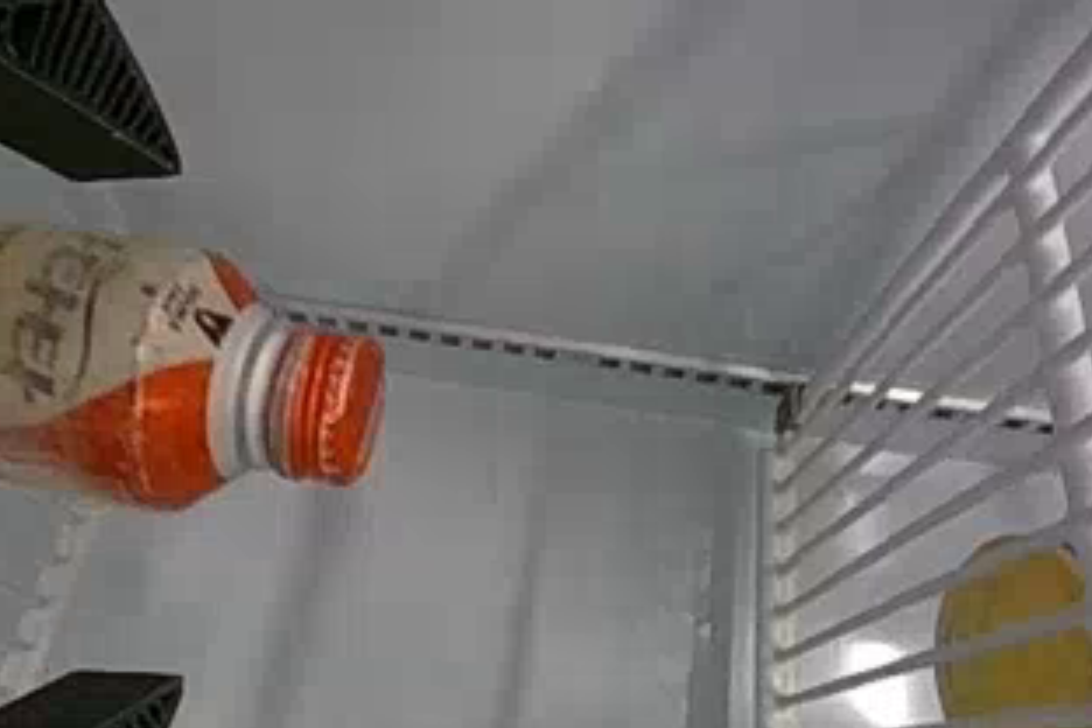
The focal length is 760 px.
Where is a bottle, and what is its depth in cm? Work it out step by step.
Position in the image: (82, 362)
Opposite edges: (80, 488), (120, 240)
Span in the image = sqrt((120 - 80)^2 + (488 - 240)^2) = 251 px
Actual span: about 5.7 cm
Depth = focal length * actual span / span in the image = 760 * 5.7 / 251 = 17.3 cm
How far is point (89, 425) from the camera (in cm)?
16.0
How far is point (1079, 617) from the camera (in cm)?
13.8
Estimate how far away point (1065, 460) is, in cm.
15.0
